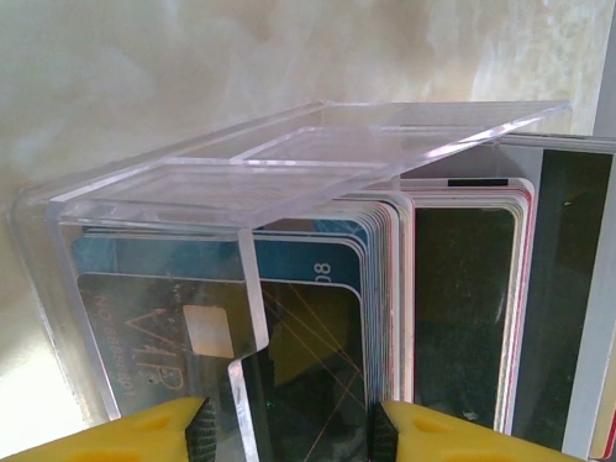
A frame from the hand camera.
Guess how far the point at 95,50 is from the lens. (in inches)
3.7 inches

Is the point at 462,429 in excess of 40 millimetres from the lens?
yes

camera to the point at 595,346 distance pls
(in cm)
12.2 centimetres

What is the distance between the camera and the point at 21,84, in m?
0.085 metres

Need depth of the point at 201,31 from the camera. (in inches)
4.4 inches

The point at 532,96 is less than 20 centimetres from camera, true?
no

